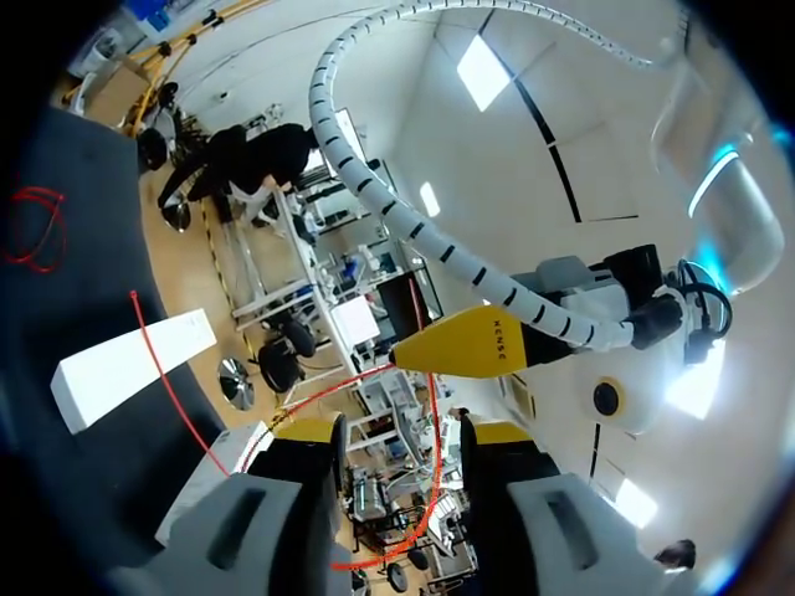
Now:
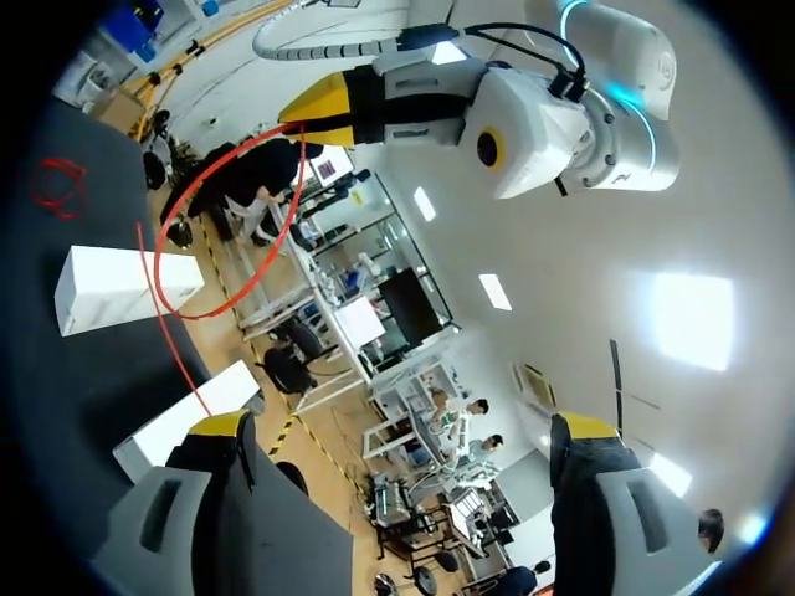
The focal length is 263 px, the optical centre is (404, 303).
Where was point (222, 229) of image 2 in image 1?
[223, 210]
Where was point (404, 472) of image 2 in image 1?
[381, 466]
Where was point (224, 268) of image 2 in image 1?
[221, 253]
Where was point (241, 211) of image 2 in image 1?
[244, 197]
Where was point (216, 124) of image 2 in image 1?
[227, 99]
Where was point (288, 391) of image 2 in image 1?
[280, 390]
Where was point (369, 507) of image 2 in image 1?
[347, 501]
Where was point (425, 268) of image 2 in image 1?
[421, 262]
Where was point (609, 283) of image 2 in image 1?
hidden
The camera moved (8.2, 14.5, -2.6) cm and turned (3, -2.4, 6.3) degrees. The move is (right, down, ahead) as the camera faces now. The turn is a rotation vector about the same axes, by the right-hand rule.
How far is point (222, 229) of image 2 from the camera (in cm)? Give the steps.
Same point in image 1: (223, 210)
Lens distortion: too large to triangulate
Depth ≈ 214.5 cm
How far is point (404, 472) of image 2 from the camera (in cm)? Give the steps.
Same point in image 1: (381, 466)
Lens distortion: too large to triangulate
Depth ≈ 353.8 cm
